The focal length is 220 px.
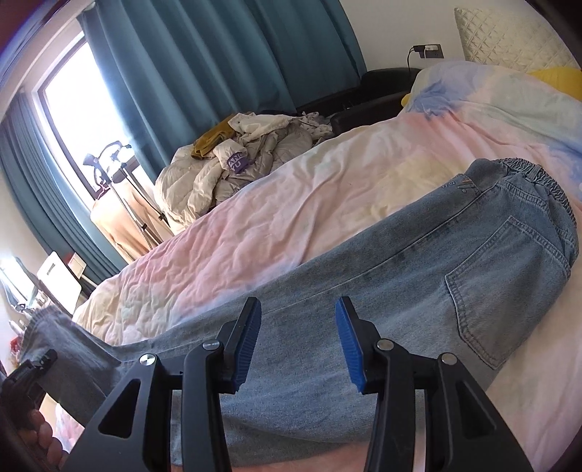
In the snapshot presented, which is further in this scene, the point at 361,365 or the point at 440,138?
the point at 440,138

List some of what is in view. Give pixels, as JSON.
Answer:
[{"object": "quilted headboard", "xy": [509, 32]}]

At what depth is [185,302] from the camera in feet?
1.254

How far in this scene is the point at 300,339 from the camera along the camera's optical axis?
243 millimetres

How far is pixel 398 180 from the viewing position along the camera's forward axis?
39.1cm

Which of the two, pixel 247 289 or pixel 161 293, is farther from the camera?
pixel 161 293

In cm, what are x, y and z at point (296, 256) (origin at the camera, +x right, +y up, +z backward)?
(0.1, -2.0, -36.3)

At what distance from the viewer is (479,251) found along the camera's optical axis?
19.2 cm

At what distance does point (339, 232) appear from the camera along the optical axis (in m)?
0.366

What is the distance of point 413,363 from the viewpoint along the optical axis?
0.068 m

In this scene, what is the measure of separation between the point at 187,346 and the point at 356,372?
30.9cm

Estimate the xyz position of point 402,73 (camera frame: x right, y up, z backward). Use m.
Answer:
(0.623, 1.006, -0.914)

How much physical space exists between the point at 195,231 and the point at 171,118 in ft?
3.651

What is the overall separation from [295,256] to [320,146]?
347 mm

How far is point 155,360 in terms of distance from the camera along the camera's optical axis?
0.066 m

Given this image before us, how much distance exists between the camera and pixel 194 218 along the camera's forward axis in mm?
955

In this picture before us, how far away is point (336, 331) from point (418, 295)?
98 mm

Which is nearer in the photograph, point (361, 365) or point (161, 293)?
point (361, 365)
